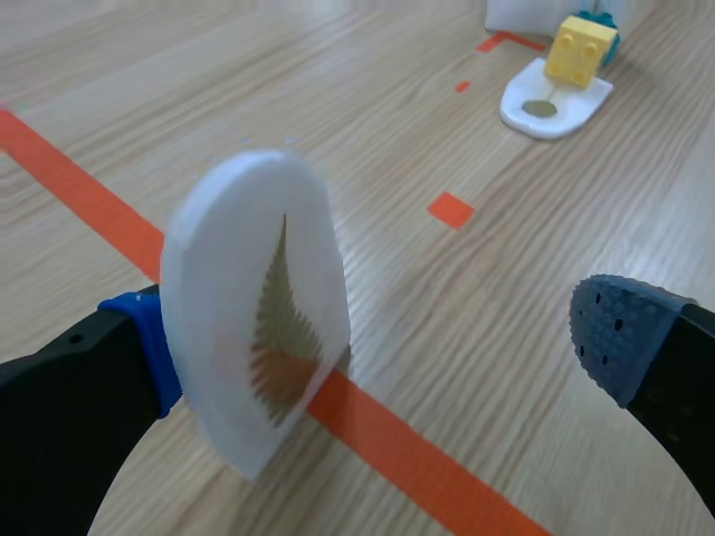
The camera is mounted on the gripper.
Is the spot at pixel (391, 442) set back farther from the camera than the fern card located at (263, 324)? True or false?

true

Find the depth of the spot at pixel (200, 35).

32 cm

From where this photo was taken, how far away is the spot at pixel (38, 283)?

19 cm

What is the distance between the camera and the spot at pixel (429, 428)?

16 cm

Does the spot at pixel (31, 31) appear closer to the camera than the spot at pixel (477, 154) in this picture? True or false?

false

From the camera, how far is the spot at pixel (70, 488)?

7 cm

